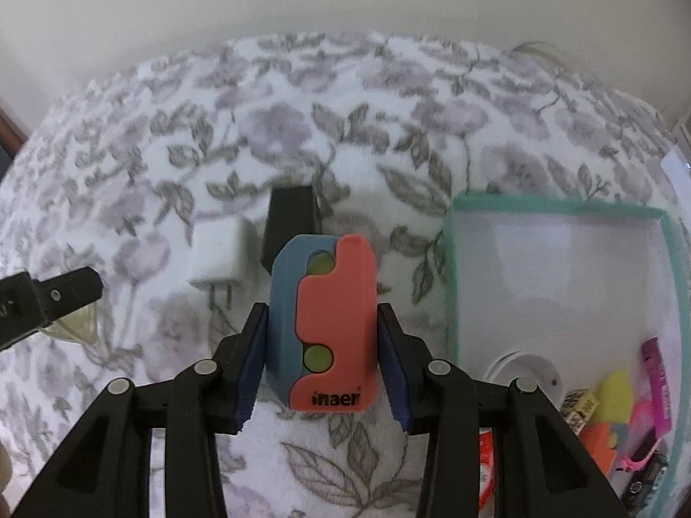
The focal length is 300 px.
What's the coral-and-blue case's width? In centimeters, please.
=> About 3.9 centimeters
Which one is more in the foreground, the coral-and-blue case or the teal-rimmed box?
=> The coral-and-blue case
